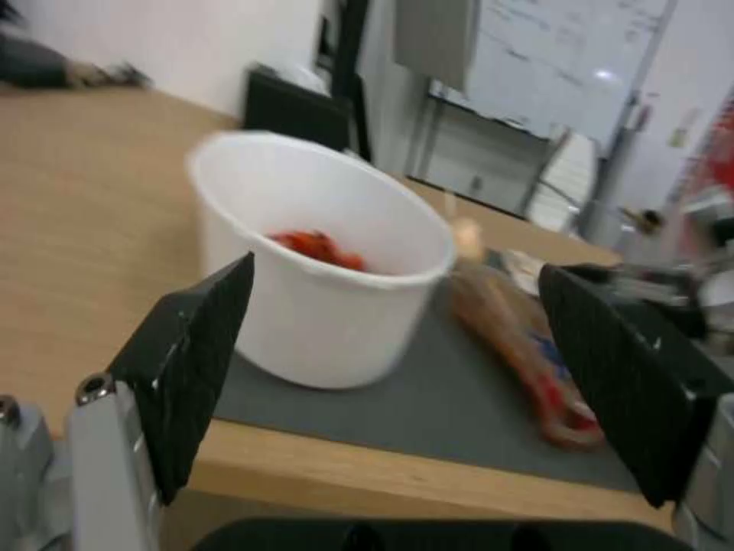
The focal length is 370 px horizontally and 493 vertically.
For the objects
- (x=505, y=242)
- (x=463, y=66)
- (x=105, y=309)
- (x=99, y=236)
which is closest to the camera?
(x=105, y=309)

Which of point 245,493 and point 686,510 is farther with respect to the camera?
point 245,493

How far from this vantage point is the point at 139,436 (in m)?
0.071

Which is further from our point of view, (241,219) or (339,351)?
(241,219)

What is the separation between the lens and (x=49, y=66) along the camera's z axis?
0.561 metres

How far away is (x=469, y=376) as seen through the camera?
14.39 inches

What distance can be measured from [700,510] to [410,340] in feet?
1.024

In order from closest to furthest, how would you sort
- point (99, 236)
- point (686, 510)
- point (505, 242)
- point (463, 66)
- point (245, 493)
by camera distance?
point (686, 510)
point (245, 493)
point (99, 236)
point (505, 242)
point (463, 66)

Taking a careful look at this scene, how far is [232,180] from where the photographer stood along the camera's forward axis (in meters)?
0.351

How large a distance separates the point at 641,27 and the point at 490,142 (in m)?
1.274

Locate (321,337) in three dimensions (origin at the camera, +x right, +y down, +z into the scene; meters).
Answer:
(-0.031, 0.032, 0.258)

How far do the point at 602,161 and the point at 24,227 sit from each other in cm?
388.9

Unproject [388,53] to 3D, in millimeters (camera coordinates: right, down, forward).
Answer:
(174, -1280, 2863)

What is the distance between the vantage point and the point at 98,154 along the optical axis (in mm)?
466

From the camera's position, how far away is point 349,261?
41.2 centimetres

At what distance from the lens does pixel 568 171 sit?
105.10 inches

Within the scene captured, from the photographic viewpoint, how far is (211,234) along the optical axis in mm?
255

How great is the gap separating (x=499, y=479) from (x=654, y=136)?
401.2 cm

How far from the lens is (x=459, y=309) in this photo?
44.1 centimetres

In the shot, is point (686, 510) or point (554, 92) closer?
point (686, 510)

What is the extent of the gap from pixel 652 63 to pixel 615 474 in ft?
12.215

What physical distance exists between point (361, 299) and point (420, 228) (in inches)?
6.13

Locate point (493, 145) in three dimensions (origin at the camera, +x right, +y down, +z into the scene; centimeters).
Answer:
(111.3, -84.9, 324.4)
